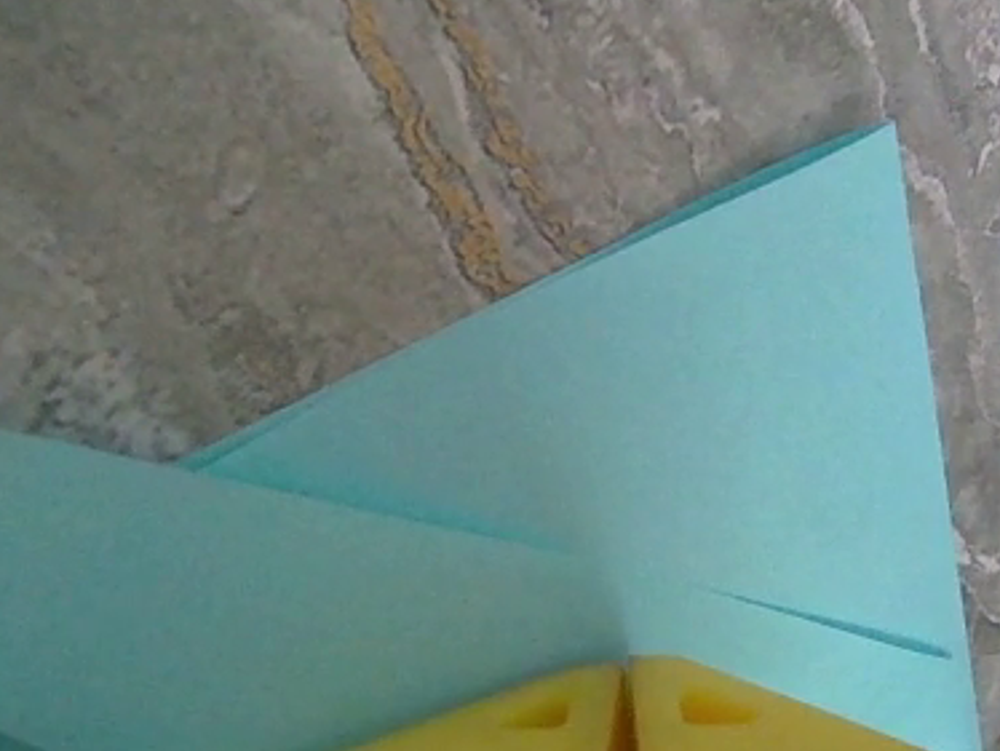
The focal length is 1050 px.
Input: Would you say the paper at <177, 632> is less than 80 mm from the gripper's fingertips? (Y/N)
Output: Y
